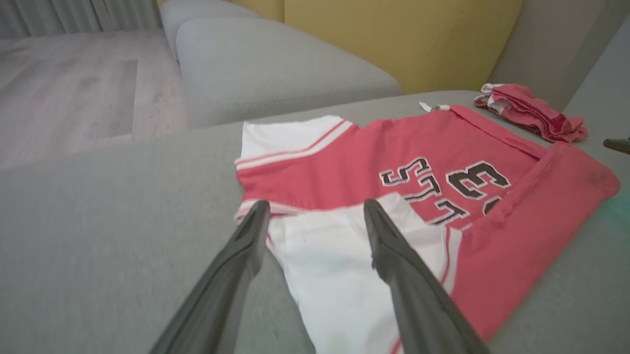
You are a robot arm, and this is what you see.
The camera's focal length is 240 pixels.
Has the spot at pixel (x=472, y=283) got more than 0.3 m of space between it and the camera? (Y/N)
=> N.
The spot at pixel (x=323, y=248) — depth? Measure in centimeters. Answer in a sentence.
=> The camera sees the spot at pixel (x=323, y=248) at a depth of 17.7 cm.
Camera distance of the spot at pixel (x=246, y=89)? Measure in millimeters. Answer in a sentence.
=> The distance from the camera to the spot at pixel (x=246, y=89) is 522 mm.
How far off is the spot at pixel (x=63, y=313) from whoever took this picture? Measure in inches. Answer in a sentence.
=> The spot at pixel (x=63, y=313) is at a depth of 5.5 in.
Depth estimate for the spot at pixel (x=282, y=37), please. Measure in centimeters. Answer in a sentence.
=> The spot at pixel (x=282, y=37) appears at a camera distance of 87.3 cm.
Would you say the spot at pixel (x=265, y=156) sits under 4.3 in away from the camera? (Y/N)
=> N.
